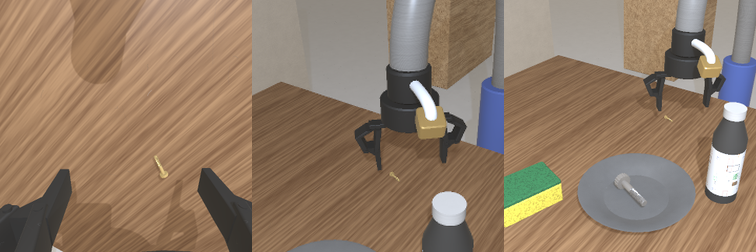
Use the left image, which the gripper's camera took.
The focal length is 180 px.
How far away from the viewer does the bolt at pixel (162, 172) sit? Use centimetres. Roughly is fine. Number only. 16
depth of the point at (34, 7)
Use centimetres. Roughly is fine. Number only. 12
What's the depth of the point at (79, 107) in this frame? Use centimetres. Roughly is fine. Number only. 14
